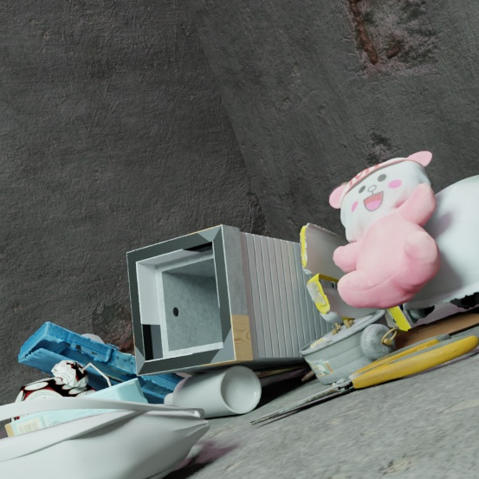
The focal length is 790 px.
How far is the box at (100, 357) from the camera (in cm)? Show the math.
Edges: (28, 338), (171, 392)
Physical size ≈ 20.6 cm
Size in pixels = √((171 − 28)² + (392 − 338)²) = 153 px
Distance = focal length × physical size / size in pixels = 790 × 20.6 / 153 = 106.4 cm
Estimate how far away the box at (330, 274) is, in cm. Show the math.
Edges: (310, 223), (403, 331)
Physical size ≈ 17.9 cm
Size in pixels = √((403 − 310)² + (331 − 223)²) = 143 px
Distance = focal length × physical size / size in pixels = 790 × 17.9 / 143 = 98.9 cm
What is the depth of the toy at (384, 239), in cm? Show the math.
Edges: (386, 161), (386, 309)
Physical size ≈ 17.2 cm
Size in pixels = 309 − 161 = 148 px
Distance = focal length × physical size / size in pixels = 790 × 17.2 / 148 = 91.8 cm
